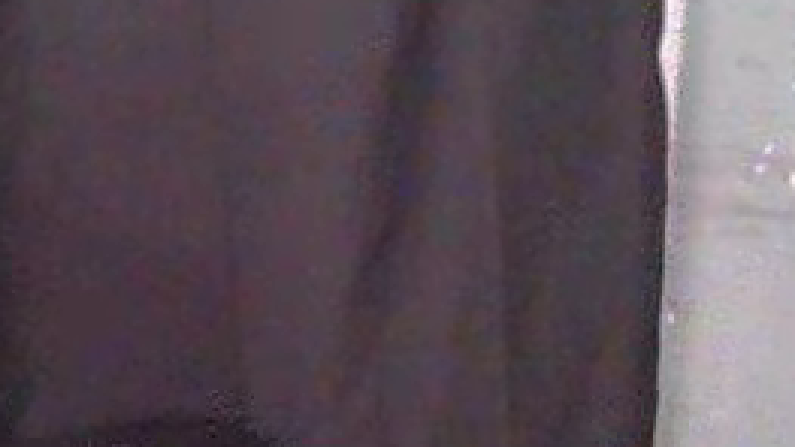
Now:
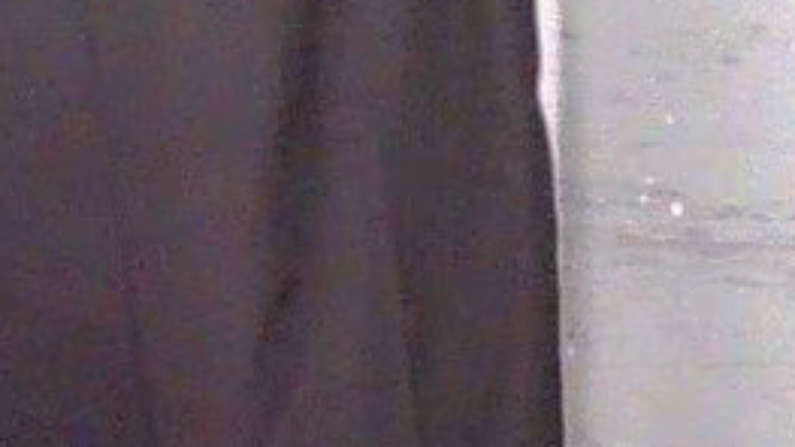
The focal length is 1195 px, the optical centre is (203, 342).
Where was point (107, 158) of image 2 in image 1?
[212, 95]
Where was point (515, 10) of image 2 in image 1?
out of view
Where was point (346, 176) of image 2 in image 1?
[452, 126]
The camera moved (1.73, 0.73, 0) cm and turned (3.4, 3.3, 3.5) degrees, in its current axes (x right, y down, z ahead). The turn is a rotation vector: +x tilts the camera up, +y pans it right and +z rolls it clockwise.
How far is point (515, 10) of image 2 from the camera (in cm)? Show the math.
Same point in image 1: out of view, so can't triangulate
Depth ≈ 83.9 cm
